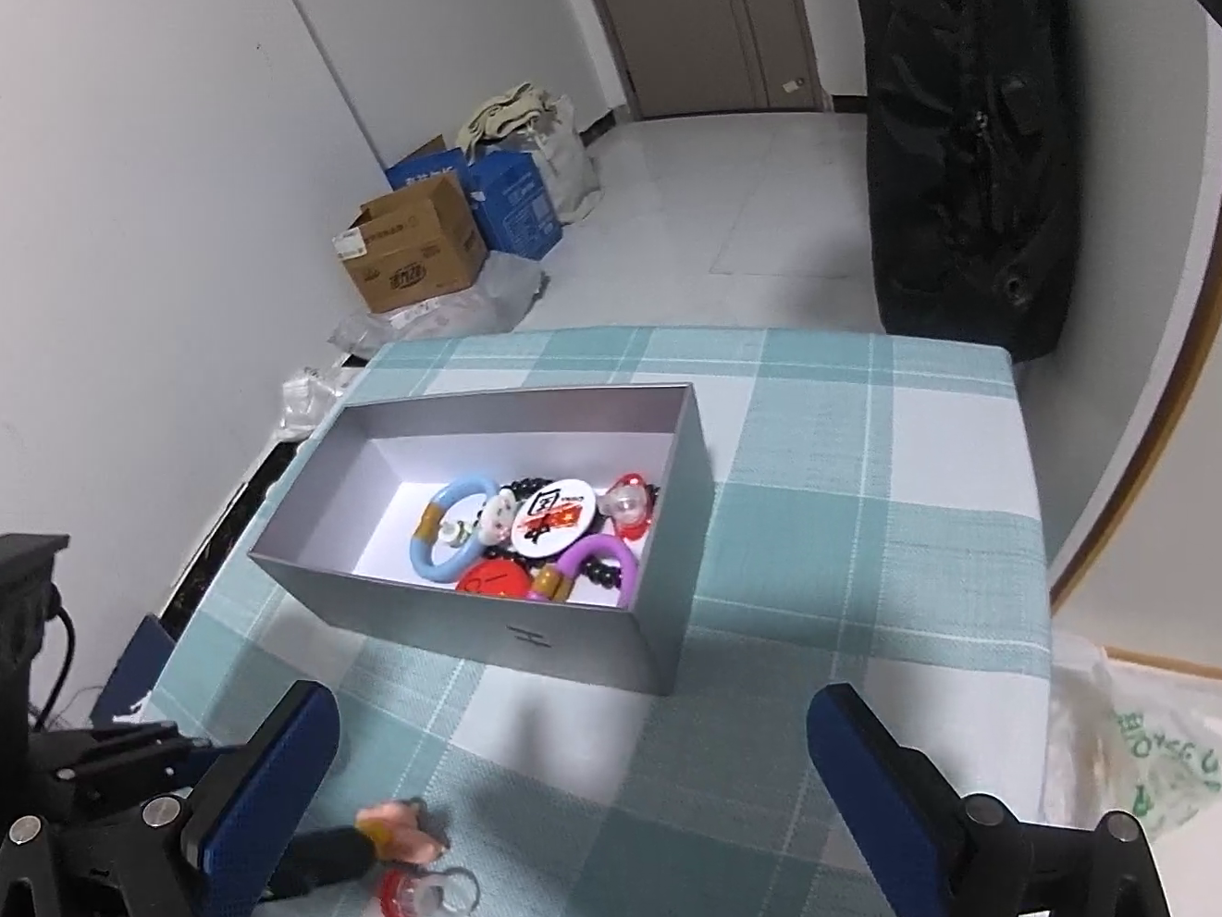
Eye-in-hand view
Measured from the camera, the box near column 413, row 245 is one hundred four centimetres away.
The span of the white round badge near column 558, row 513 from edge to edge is four centimetres.
